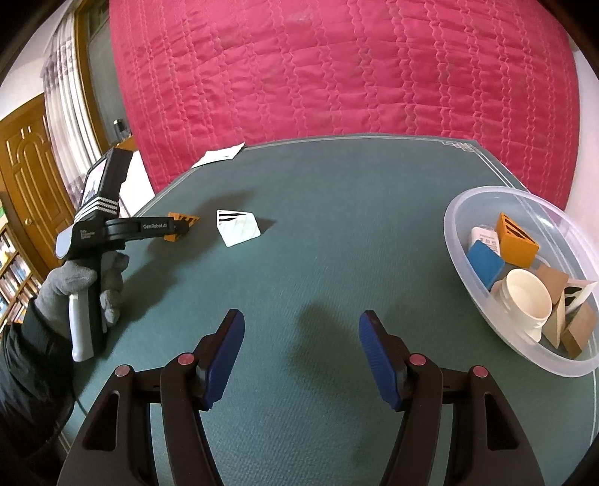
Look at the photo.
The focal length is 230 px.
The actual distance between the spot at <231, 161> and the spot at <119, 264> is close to 409 mm.
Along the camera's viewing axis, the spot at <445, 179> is 284 mm out.
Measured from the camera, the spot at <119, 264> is 187 mm away.
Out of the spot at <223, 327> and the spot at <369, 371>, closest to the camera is the spot at <223, 327>.
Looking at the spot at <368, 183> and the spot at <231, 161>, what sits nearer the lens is the spot at <368, 183>.
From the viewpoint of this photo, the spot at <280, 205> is 301 mm away.
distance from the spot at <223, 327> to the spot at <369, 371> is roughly 92 mm
